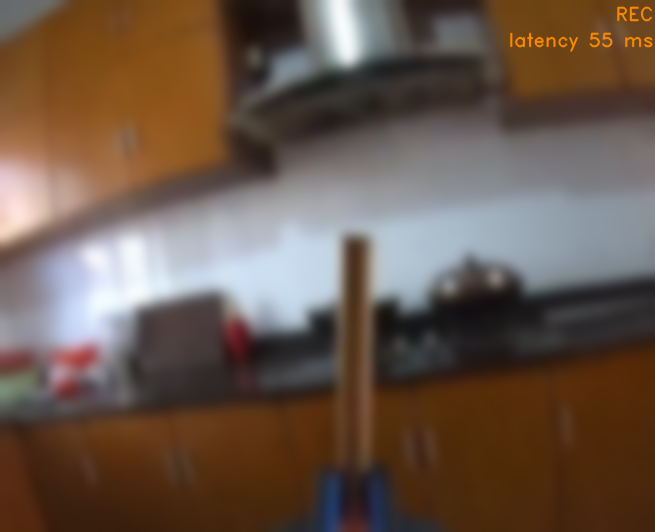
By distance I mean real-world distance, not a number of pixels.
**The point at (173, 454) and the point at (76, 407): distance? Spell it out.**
forty-five centimetres

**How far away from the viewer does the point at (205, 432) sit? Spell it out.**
one hundred fifty-six centimetres

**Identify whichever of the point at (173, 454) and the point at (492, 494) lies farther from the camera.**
the point at (173, 454)

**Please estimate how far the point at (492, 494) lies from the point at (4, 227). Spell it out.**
two hundred eighteen centimetres

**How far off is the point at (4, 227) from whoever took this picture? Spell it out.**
two hundred five centimetres

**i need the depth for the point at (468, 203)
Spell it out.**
one hundred ninety-four centimetres

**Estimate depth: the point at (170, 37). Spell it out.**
one hundred eighty-three centimetres

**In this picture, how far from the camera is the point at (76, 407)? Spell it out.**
one hundred seventy-four centimetres

